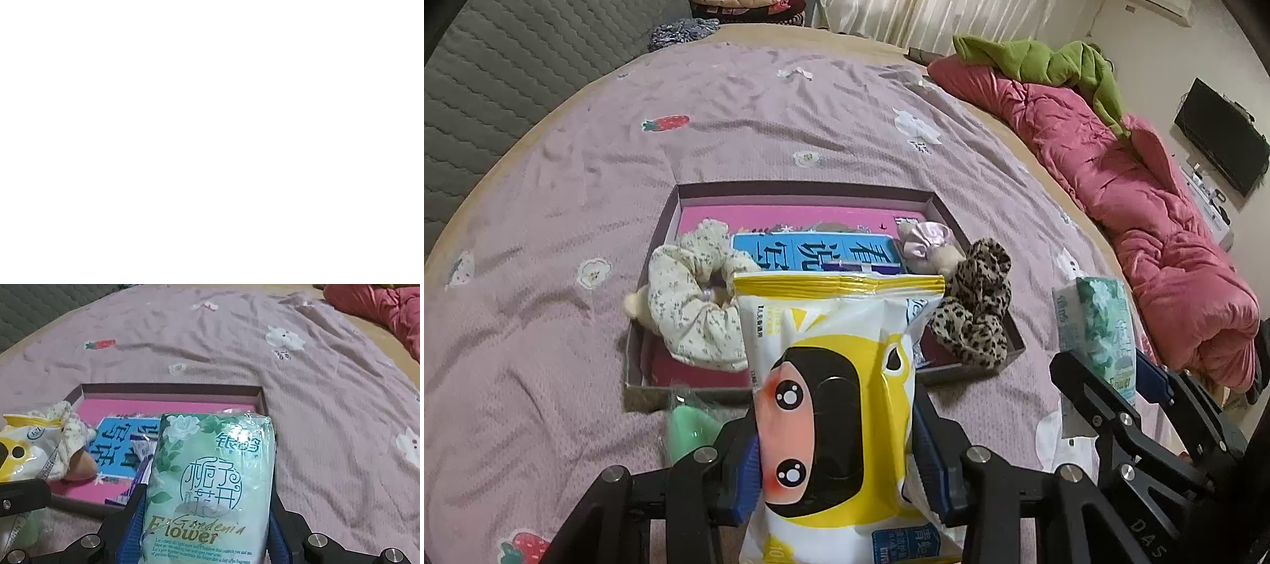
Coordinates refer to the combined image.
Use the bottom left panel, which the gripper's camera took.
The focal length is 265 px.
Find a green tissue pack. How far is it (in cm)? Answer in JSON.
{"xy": [211, 500], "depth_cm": 9.7}
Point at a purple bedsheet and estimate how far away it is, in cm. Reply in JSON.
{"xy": [339, 427], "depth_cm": 33.9}
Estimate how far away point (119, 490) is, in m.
0.268
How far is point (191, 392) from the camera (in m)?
0.401
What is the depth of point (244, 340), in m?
0.566
